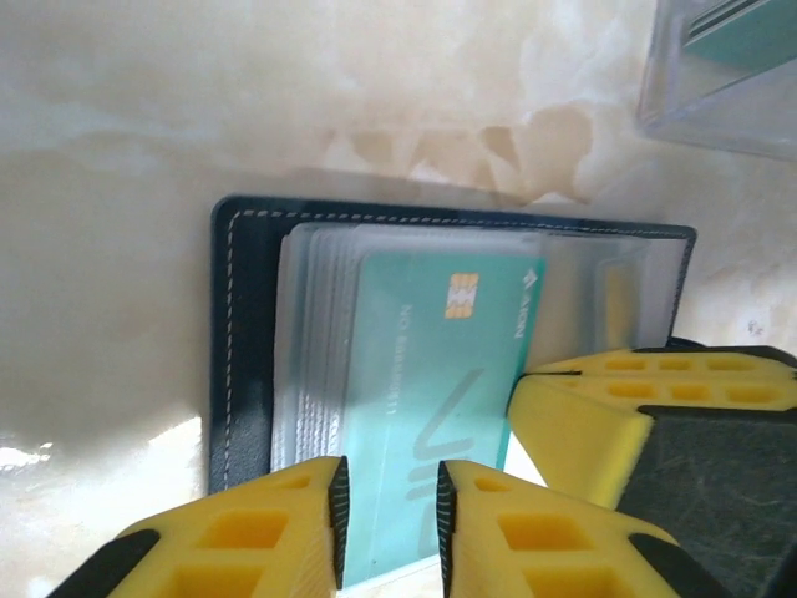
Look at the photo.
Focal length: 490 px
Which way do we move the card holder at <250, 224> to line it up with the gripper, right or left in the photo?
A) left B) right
B)
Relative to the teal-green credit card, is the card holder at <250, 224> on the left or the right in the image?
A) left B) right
A)
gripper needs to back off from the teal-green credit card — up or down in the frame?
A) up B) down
B)
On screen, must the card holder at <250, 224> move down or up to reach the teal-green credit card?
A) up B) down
B)
